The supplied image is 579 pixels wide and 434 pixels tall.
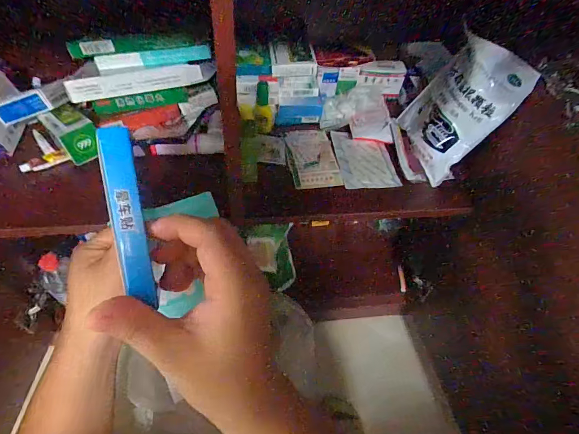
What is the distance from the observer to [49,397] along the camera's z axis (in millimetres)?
253

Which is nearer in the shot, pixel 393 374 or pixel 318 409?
pixel 318 409

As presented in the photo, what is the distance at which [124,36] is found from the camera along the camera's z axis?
552 mm

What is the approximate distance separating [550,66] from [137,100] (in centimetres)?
60.3

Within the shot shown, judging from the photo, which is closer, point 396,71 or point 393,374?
point 396,71

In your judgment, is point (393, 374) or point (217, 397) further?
point (393, 374)

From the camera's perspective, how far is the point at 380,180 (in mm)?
604

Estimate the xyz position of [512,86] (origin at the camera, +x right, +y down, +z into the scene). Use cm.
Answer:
(32.4, -19.0, 50.9)

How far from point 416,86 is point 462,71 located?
0.159 m

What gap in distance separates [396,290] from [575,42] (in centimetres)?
57.2

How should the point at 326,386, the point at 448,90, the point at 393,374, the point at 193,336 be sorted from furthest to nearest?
1. the point at 393,374
2. the point at 326,386
3. the point at 448,90
4. the point at 193,336

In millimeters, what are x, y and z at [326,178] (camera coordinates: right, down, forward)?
(62, -65, 592)

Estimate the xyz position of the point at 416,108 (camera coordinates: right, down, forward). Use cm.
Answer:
(24.1, -20.6, 66.4)

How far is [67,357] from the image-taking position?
0.259 meters

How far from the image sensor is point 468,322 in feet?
2.112

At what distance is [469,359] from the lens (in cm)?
66.7

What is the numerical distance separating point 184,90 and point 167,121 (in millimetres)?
60

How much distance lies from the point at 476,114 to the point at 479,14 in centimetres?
20.7

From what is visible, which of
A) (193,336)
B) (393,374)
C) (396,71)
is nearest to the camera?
(193,336)

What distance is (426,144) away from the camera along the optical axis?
623 millimetres

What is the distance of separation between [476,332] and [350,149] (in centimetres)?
39.8

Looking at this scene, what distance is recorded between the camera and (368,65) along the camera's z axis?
0.720 meters

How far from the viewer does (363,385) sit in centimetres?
101.6
